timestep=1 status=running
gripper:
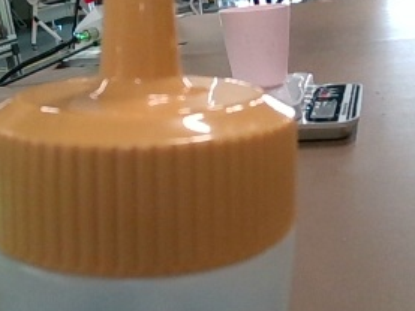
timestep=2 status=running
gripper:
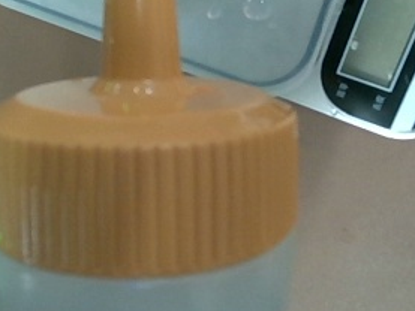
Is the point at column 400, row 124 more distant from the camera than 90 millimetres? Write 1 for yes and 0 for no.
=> 1
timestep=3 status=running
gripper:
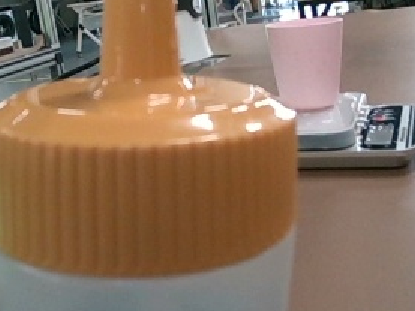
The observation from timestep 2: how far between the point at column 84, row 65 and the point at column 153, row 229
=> 215 millimetres
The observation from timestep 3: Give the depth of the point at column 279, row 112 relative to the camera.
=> 88 millimetres
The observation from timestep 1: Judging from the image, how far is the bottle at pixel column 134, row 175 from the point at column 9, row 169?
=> 19 millimetres
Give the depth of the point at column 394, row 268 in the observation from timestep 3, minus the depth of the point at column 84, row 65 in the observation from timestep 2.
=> 73 millimetres
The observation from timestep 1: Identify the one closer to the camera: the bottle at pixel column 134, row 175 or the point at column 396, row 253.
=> the bottle at pixel column 134, row 175
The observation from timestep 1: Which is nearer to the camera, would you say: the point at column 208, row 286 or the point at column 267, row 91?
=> the point at column 208, row 286
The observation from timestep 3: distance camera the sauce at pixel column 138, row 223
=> 74 millimetres
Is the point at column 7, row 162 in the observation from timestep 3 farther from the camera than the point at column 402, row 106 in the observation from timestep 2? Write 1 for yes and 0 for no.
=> 0
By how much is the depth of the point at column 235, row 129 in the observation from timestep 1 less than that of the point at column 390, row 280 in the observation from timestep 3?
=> 250 millimetres
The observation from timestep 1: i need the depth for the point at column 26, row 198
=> 84 millimetres
